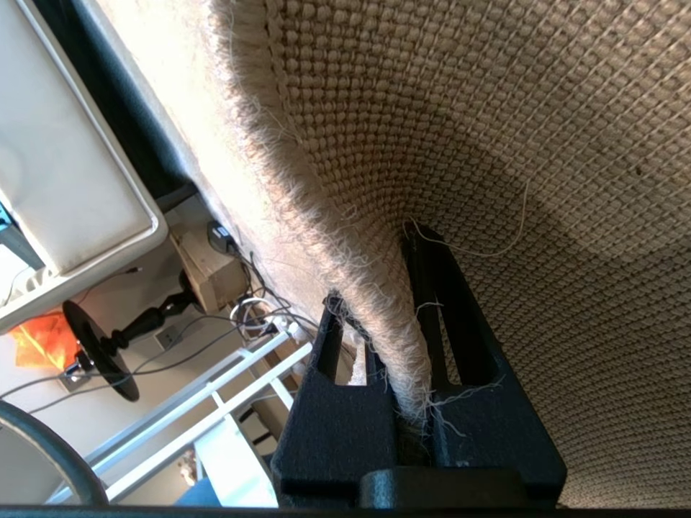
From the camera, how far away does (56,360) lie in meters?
1.607

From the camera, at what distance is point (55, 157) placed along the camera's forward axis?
112.7 centimetres

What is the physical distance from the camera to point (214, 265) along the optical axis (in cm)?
135.6

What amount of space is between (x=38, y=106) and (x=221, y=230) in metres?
0.521

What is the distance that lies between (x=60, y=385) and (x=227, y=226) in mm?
1013

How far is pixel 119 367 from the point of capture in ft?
5.443

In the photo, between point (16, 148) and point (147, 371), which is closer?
point (16, 148)

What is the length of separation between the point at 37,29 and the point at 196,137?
21.02 inches

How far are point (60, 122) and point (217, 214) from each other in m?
0.431

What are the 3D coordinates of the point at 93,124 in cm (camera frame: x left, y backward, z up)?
(63.0, -117.5, 33.6)

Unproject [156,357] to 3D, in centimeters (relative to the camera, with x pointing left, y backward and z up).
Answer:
(76.8, -190.1, -40.1)

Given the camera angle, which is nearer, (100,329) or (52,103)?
(52,103)

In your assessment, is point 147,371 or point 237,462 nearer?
point 237,462

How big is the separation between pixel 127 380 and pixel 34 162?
906mm

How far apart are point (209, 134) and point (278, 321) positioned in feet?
2.133

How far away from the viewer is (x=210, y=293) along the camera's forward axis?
1.415m

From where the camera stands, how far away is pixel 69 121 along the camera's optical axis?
1.150 m

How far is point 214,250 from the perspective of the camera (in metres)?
1.369

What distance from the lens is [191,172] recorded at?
1272mm

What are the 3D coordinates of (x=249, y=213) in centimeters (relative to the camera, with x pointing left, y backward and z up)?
(20.7, -101.4, 9.7)

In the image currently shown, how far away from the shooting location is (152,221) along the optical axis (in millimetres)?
1221
